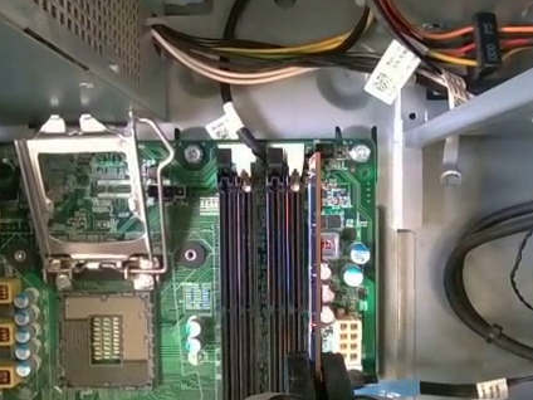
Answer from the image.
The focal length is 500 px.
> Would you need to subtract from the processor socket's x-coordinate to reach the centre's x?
no
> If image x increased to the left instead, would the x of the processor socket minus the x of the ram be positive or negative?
positive
